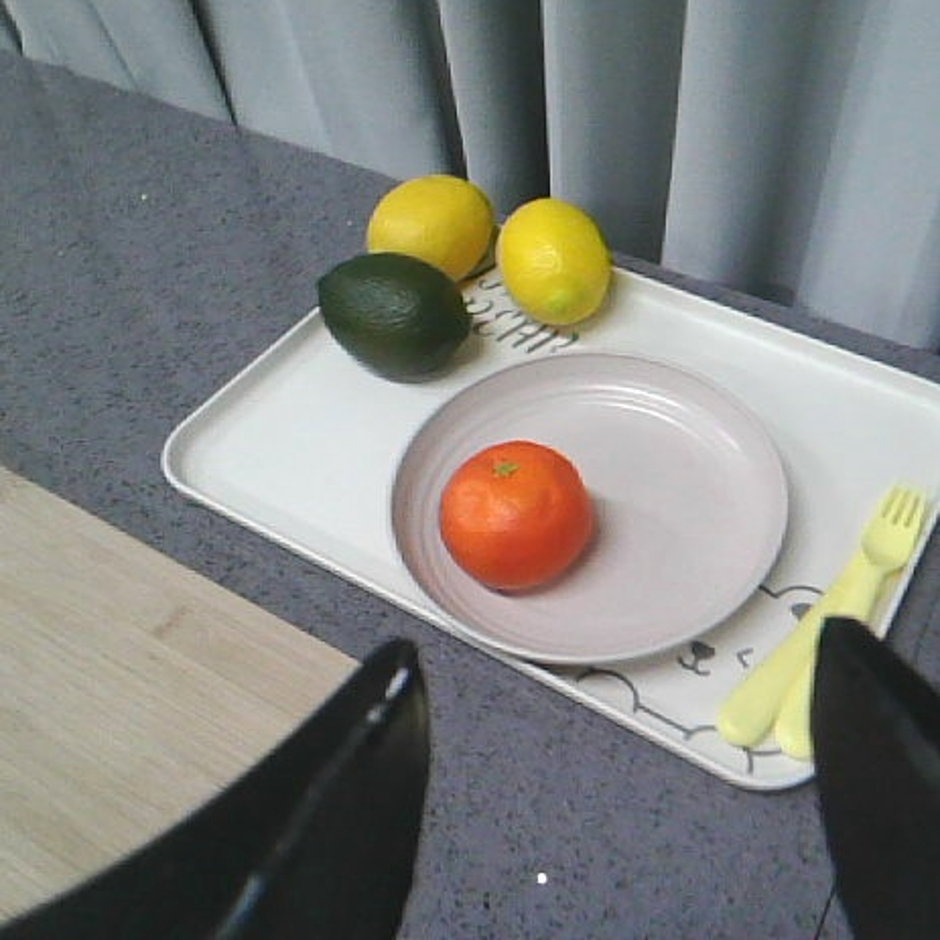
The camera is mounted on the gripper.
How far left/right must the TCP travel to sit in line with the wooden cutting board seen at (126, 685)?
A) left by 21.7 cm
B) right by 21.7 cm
A)
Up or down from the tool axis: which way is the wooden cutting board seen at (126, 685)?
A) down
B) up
A)
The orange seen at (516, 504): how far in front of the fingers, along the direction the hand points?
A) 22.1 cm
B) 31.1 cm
B)
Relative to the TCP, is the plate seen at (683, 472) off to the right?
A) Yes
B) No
A)
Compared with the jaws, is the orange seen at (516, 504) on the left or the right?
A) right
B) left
B)
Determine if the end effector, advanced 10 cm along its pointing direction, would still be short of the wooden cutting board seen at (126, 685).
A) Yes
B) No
A)
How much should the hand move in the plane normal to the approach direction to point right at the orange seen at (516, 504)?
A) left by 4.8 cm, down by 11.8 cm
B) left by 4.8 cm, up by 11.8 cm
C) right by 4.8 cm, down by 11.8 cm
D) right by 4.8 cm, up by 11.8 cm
A)
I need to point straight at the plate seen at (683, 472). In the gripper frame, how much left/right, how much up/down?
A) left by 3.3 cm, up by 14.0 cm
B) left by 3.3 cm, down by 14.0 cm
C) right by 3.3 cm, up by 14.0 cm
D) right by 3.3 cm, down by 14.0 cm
D)
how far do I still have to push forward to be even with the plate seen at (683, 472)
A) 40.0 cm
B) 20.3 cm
A)
